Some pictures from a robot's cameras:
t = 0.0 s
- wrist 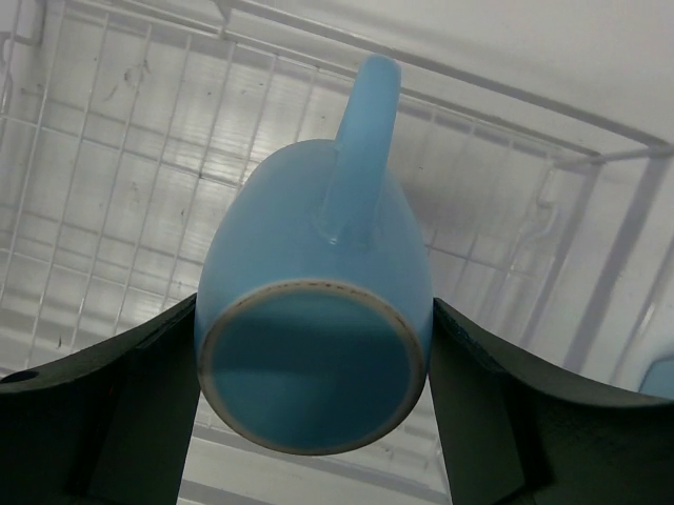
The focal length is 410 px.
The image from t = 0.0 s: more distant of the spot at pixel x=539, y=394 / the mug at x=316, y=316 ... the mug at x=316, y=316
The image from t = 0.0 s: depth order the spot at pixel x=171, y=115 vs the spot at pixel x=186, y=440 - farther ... the spot at pixel x=171, y=115
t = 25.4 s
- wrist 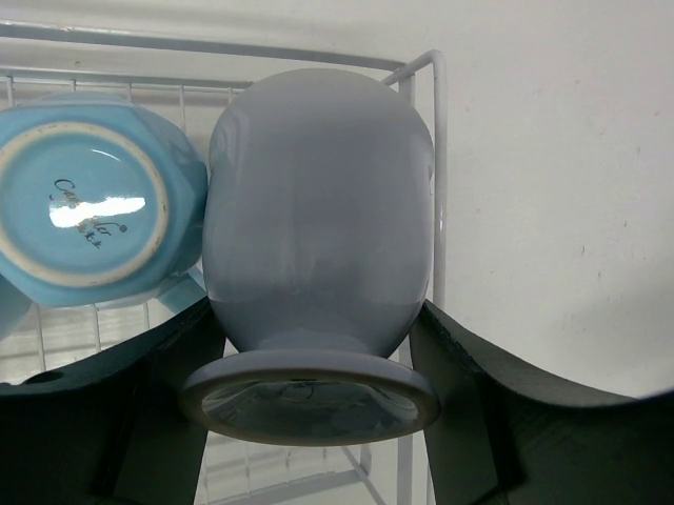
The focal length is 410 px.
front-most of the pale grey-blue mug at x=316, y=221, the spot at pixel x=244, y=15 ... the pale grey-blue mug at x=316, y=221
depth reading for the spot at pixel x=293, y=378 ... 8.7 centimetres
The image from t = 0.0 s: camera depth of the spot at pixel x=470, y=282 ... 31.9 centimetres
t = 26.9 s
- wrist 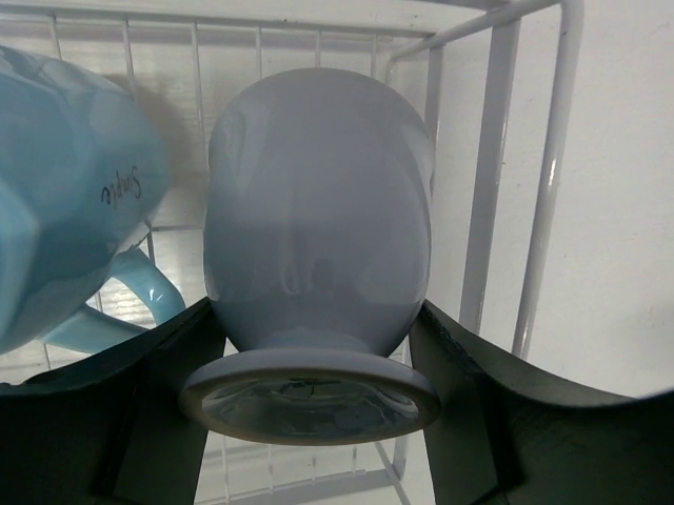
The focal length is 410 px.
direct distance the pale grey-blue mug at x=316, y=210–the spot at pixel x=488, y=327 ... 25.1 centimetres
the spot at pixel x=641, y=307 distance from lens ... 34.4 centimetres
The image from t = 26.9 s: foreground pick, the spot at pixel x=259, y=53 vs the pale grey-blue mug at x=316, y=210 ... the pale grey-blue mug at x=316, y=210
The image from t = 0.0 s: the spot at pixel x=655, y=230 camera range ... 31.3 centimetres
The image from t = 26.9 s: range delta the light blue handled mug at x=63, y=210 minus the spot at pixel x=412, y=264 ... -2.1 centimetres
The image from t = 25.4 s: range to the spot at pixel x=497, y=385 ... 7.2 centimetres
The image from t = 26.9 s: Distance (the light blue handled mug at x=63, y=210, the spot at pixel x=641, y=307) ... 41.1 centimetres
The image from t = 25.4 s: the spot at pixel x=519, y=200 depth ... 36.7 centimetres
